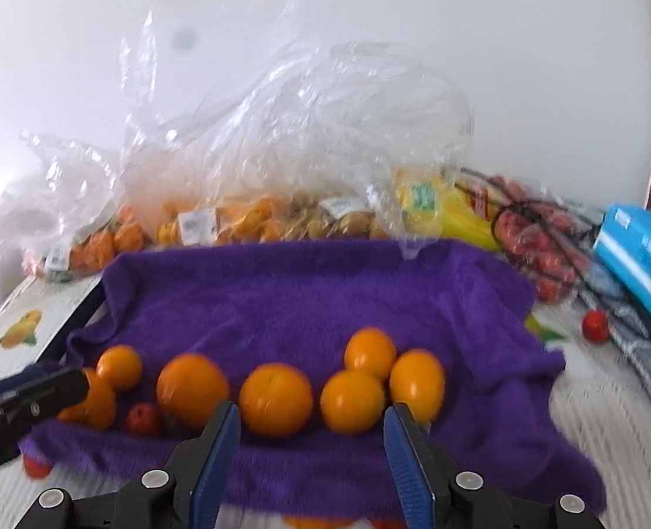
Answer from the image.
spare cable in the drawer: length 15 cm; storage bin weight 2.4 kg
Q: In this photo, does the purple towel at (x=305, y=295) lie less than 230 millimetres from the point the shot was taken from? (yes/no)
A: No.
Q: Tell me how far into the scene the small red fruit at (x=145, y=420) sits, measured from the camera. In millimetres, please. Roughly is fine. Answer in a sentence.
A: From the lens, the small red fruit at (x=145, y=420) is about 175 millimetres away.
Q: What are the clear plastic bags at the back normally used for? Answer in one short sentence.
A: They are used for holding and carrying things such as fruit and vegetables.
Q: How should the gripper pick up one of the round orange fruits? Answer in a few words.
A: Gently, without squeezing hard
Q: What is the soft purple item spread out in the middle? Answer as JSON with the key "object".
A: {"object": "towel"}
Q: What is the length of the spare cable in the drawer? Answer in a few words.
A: 15 cm
Q: Given the spot at pixel (x=323, y=477) and the spot at pixel (x=445, y=521), return the one closer to the camera. Answer in a sentence.
A: Looking at the spot at pixel (x=323, y=477) and the spot at pixel (x=445, y=521), the camera sits closer to the spot at pixel (x=445, y=521).
